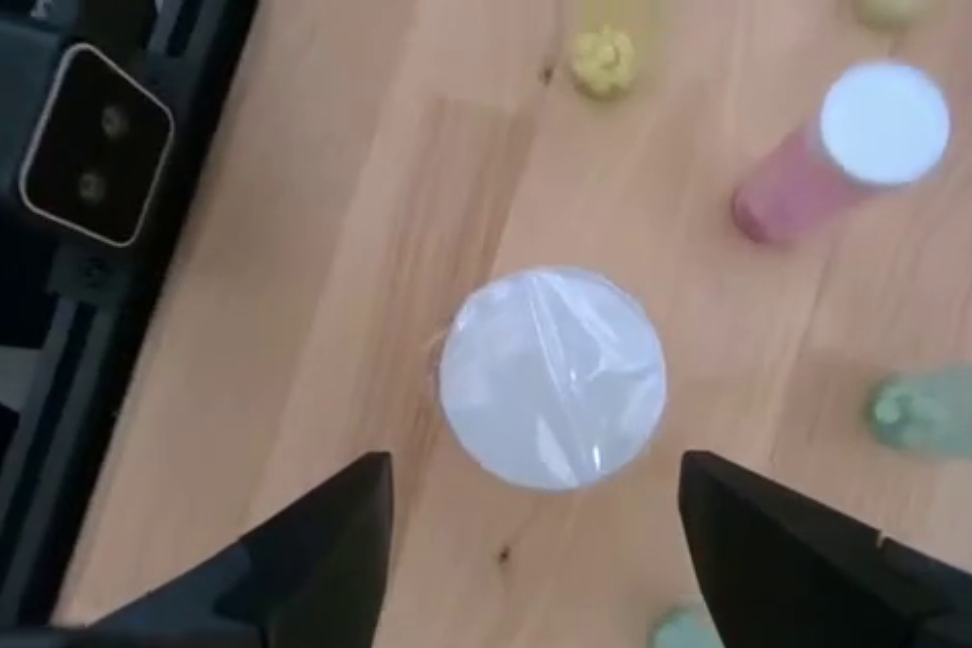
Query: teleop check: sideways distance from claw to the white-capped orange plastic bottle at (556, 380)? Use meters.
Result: right 0.005 meters
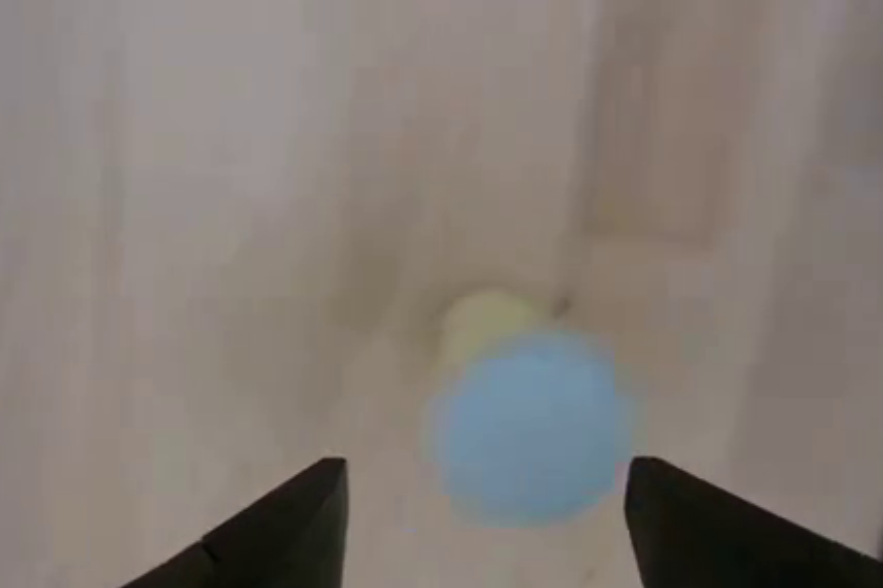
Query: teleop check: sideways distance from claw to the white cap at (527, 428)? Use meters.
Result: right 0.004 meters
